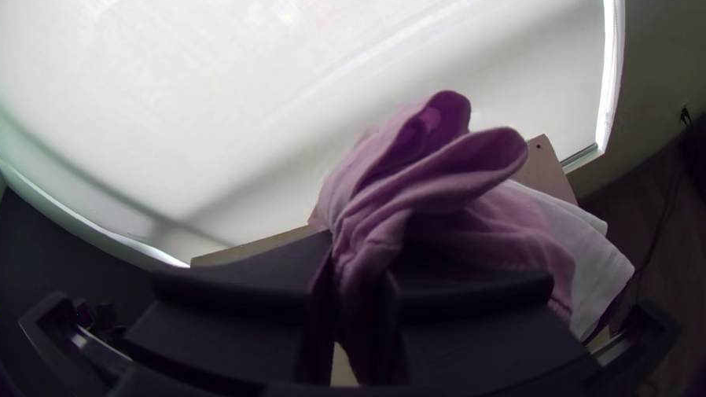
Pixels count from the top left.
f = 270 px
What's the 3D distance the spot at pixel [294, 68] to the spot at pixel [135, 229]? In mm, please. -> 1018 mm.
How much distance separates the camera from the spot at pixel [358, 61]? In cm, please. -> 36.8 cm.
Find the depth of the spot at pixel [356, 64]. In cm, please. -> 37.2 cm.
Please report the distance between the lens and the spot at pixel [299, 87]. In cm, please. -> 40.1 cm.
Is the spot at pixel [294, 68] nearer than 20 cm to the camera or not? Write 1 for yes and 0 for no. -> 0
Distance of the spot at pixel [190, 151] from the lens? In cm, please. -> 50.7 cm.
